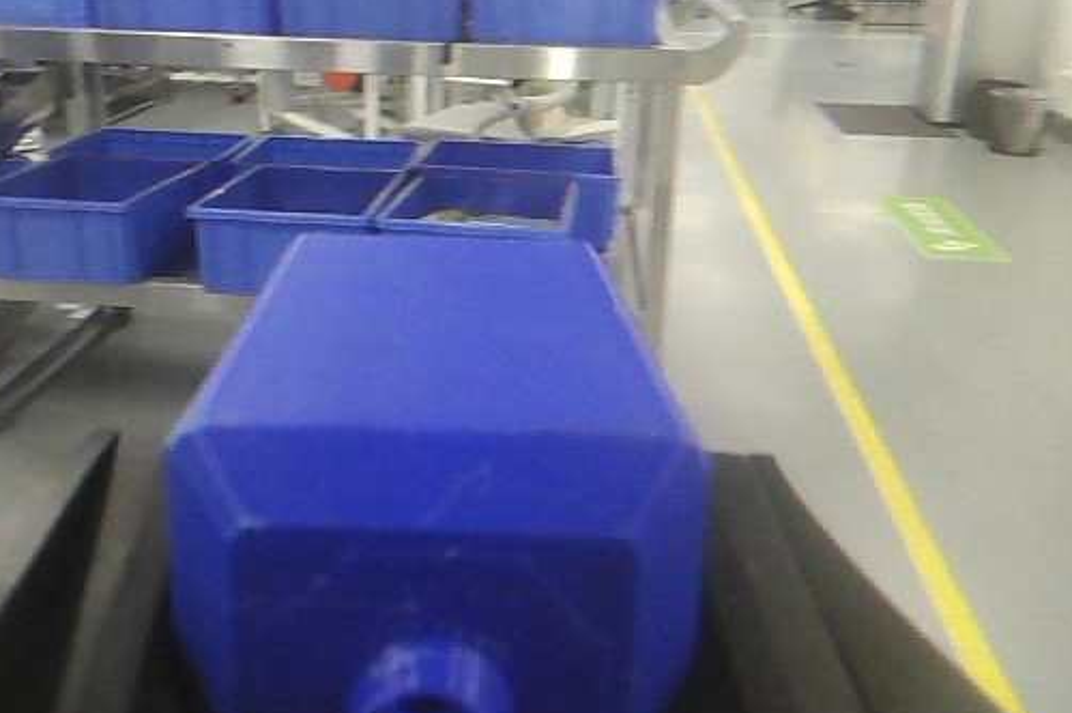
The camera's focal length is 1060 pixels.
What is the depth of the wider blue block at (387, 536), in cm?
8.4
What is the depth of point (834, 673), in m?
0.074
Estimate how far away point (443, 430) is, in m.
0.082
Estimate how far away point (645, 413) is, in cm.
8.5
